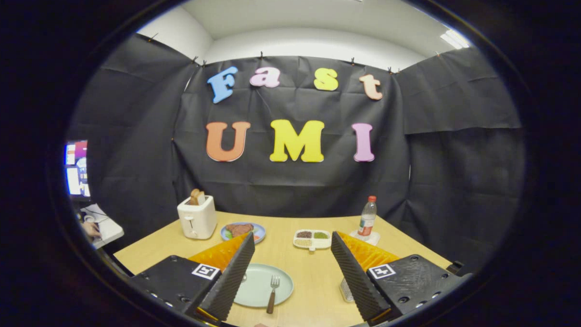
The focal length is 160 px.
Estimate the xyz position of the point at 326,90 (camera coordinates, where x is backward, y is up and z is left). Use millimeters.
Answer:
(-1045, 642, -271)

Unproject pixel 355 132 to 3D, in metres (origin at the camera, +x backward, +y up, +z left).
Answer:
(-1.007, 0.256, -0.457)

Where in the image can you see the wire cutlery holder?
[346, 290]

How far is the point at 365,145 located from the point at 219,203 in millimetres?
1125

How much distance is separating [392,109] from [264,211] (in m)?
1.32

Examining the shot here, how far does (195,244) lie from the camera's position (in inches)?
17.41

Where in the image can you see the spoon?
(244, 278)

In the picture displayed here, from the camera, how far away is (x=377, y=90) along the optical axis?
1013 mm

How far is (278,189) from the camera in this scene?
1.01m

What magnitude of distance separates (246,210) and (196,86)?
1227mm

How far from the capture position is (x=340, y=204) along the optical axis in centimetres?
99.2

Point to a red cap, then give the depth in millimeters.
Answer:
(372, 199), 529 millimeters

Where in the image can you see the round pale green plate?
(262,285)

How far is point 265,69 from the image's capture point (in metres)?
1.04

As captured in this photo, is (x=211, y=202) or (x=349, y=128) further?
(x=349, y=128)

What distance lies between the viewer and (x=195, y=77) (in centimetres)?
96.3

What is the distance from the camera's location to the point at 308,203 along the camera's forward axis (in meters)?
1.00

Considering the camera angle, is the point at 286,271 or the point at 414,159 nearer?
the point at 286,271

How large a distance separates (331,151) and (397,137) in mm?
546

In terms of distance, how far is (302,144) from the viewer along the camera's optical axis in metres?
1.02

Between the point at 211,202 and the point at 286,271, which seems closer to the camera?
the point at 286,271

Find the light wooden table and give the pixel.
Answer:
(317, 293)
